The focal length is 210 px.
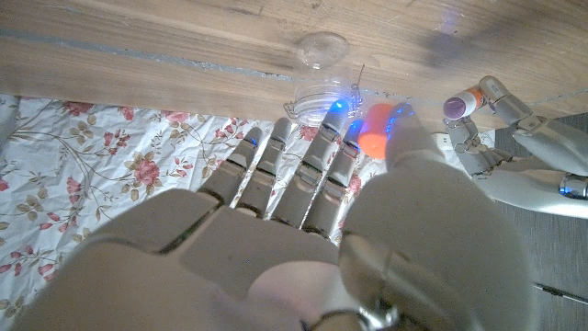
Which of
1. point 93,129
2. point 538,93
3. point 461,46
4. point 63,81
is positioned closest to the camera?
point 461,46

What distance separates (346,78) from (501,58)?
9.39 inches

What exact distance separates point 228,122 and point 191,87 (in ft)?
0.603

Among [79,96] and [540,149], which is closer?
[540,149]

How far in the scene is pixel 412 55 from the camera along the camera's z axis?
0.289 metres

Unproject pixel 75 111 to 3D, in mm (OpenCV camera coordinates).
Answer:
(-509, -129, 472)

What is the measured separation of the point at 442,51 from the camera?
0.914 ft

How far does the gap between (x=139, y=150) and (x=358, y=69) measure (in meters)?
0.528

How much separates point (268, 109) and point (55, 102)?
479mm

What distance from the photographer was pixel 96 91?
1.329 ft

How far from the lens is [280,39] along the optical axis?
256 millimetres

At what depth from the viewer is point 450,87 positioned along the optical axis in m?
0.387

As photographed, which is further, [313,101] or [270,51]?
[270,51]

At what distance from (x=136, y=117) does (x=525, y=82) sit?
2.660 ft

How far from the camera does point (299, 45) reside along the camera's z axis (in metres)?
0.265

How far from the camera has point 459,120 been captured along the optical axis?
0.264 m

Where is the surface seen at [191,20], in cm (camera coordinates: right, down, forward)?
(-11.7, -15.5, 22.6)

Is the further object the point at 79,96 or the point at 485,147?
the point at 79,96

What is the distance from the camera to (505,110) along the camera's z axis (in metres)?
0.219

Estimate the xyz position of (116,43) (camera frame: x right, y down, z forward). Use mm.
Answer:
(-232, -152, 263)

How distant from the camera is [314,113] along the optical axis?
0.253 metres

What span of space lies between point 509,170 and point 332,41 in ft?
0.833

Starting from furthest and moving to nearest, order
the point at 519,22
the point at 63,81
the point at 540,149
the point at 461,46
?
the point at 63,81, the point at 461,46, the point at 519,22, the point at 540,149
